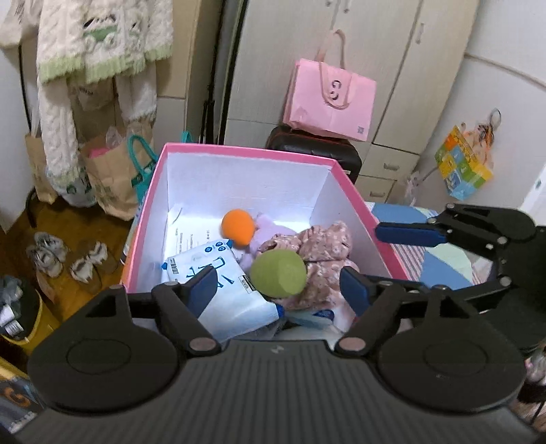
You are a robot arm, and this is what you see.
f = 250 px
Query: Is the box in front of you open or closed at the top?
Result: The box is open at the top.
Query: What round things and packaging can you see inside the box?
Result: An orange ball, a green ball and crumpled plastic packages.
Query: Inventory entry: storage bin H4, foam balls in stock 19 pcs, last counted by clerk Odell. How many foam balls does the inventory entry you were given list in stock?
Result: 19 pcs
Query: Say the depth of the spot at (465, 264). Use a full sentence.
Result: Looking through the camera, the spot at (465, 264) is about 15.3 inches away.
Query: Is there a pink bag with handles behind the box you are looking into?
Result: Yes, a pink bag with handles is behind the box.
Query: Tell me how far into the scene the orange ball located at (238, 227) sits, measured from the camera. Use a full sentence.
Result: From the lens, the orange ball located at (238, 227) is about 11.4 inches away.
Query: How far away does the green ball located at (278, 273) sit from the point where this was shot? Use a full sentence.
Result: The distance from the camera to the green ball located at (278, 273) comes out to 7.3 inches.
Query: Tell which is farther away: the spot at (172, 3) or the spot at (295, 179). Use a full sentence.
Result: Of the pair the spot at (172, 3) and the spot at (295, 179), the one farther out is the spot at (172, 3).
